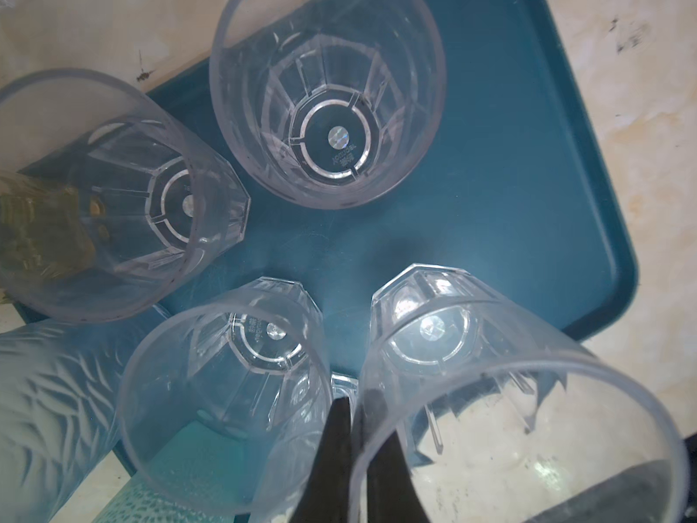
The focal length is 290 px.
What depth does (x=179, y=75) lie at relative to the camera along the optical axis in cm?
17.9

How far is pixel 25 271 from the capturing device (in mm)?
113

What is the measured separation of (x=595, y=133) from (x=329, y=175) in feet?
0.62

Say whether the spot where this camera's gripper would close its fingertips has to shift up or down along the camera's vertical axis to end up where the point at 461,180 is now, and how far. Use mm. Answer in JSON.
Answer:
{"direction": "up", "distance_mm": 99}

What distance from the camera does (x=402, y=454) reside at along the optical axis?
2.83 inches

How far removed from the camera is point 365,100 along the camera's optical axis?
0.615ft

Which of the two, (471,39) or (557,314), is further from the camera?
(557,314)

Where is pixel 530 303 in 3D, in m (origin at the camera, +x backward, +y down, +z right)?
(-0.216, 0.029, 0.135)

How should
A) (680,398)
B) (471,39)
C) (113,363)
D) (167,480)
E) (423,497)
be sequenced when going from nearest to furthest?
(423,497), (167,480), (113,363), (471,39), (680,398)

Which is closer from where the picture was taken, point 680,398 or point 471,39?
point 471,39

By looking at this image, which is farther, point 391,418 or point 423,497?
point 423,497

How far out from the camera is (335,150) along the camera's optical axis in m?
0.19

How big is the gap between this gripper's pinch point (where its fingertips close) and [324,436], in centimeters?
2.2

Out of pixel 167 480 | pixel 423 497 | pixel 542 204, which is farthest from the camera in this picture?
pixel 542 204

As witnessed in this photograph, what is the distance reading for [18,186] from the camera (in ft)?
0.39

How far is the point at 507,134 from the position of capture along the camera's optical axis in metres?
0.20

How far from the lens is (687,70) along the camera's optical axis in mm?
196

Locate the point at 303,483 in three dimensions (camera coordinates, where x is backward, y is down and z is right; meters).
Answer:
(-0.132, 0.091, -0.020)

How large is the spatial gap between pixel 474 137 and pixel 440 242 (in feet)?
0.23

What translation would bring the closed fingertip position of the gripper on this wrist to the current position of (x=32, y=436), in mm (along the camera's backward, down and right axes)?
(-9, 10, -112)

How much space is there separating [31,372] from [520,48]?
301 mm

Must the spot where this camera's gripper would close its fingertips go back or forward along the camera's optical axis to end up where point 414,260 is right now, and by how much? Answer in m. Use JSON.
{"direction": "forward", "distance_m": 0.109}

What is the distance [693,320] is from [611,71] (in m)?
0.19

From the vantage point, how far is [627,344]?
0.23 m

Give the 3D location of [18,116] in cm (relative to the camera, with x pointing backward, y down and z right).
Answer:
(-10.5, -4.9, -11.9)

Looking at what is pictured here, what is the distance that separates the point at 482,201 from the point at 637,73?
0.14 meters

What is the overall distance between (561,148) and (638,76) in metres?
0.07
